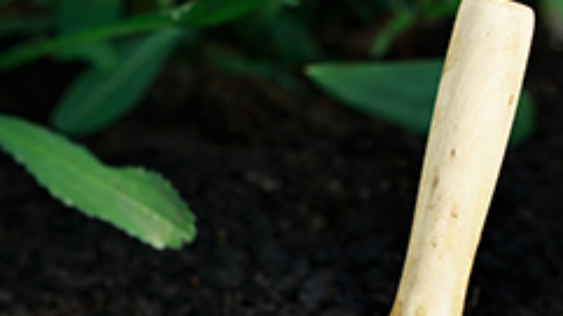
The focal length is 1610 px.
1. How far back from the lens is the green leaf located at (398,92) in inches? Reply in plain English.
The green leaf located at (398,92) sits 25.8 in from the camera.
2. would the green leaf located at (398,92) be more than 0.49 in across
Yep
3. Work out how far the wooden handle located at (459,172) is from the camera's viewpoint. (in inches) Reply in plain English.
Seen from the camera, the wooden handle located at (459,172) lies at a depth of 19.6 in.
